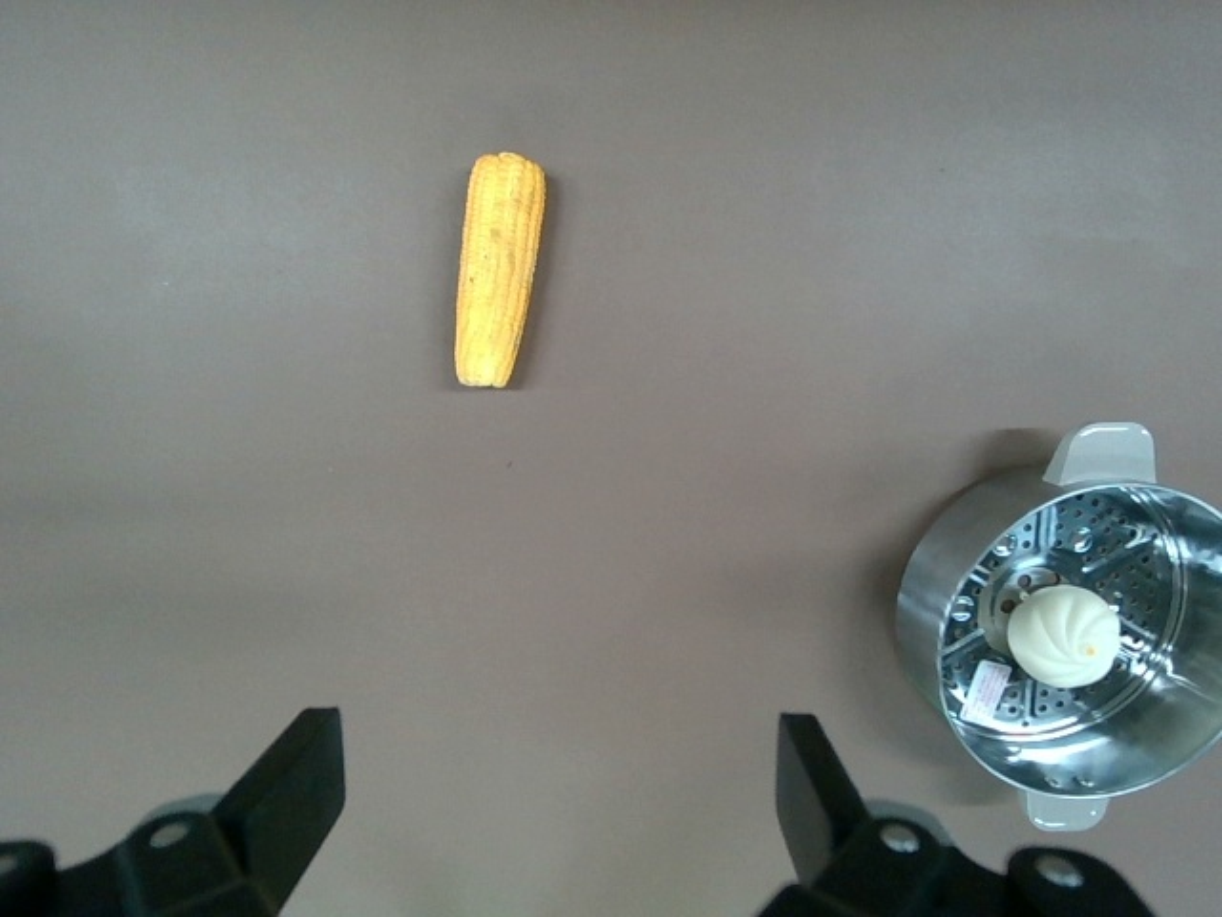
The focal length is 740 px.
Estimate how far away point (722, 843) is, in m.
0.629
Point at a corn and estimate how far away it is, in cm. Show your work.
Pixel: (506, 190)
Opposite edges: (483, 385), (511, 153)
Size in the image = sqrt((511 - 483)^2 + (385 - 153)^2) = 234 px
Real size ≈ 15.2 cm
Distance = focal length * real size / size in the image = 740 * 15.2 / 234 = 48.1 cm
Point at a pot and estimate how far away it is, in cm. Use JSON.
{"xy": [1093, 526], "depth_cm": 58.2}
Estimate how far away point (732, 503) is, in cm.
57.0
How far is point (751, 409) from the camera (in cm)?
55.7
